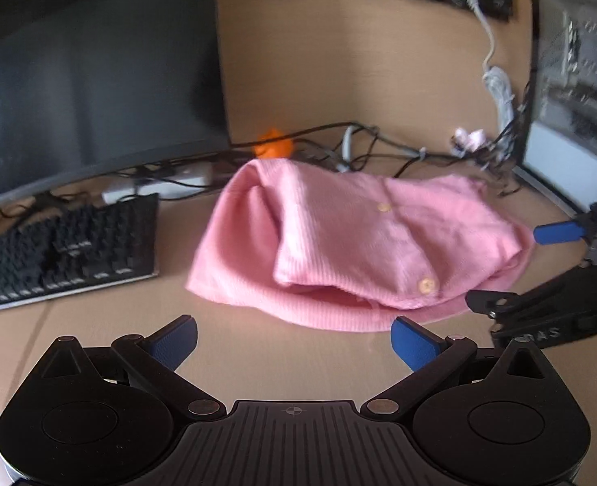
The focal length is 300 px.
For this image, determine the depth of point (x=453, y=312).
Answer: around 243 millimetres
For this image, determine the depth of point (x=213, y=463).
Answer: around 42 millimetres
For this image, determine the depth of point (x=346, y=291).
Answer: around 245 millimetres
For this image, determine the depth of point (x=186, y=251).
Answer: around 333 millimetres
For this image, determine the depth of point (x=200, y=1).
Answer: around 247 millimetres
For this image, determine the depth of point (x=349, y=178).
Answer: around 333 millimetres
